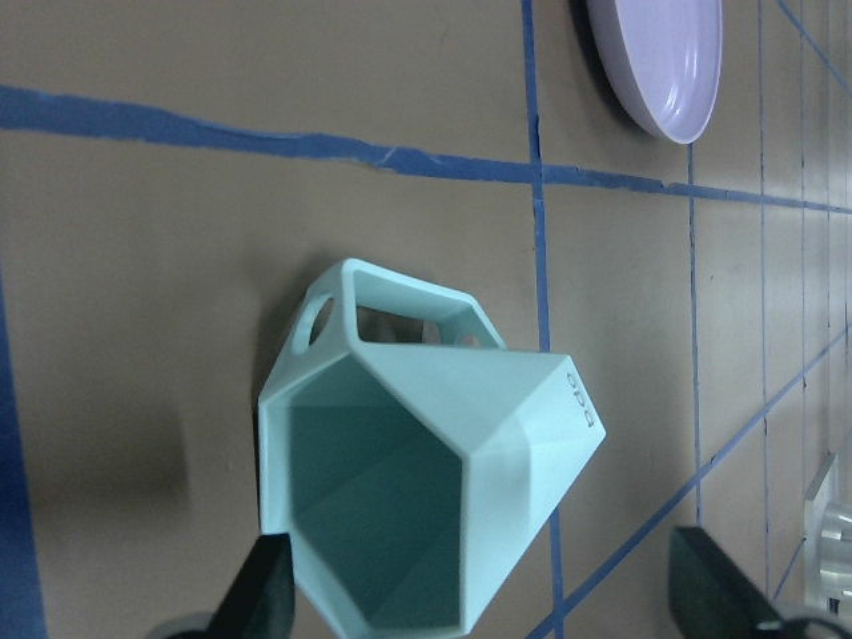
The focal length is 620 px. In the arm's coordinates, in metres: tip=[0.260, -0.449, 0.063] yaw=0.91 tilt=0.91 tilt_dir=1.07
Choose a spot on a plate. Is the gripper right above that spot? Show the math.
Plate: pixel (658, 45)
Where the gripper would land: (477, 543)
Offset right in the image ≈ 0.297 m
Offset up in the image ≈ 0.247 m
Image right, in the arm's axes = (cos(yaw), sin(yaw)) = (cos(0.91), sin(0.91)) = (0.614, 0.790)
Image up, in the arm's axes = (-sin(yaw), cos(yaw)) = (-0.790, 0.614)
Move = offset right · image right + offset up · image up = 0.297 · (0.614, 0.790) + 0.247 · (-0.790, 0.614) = (-0.013, 0.386) m
New position = tip + move = (0.260, -0.449) + (-0.013, 0.386) = (0.247, -0.063) m
Distance to move = √((-0.013)² + 0.386²) = 0.386 m
Lined up (within 0.02 m)? 0.386 ≥ 0.02, so no
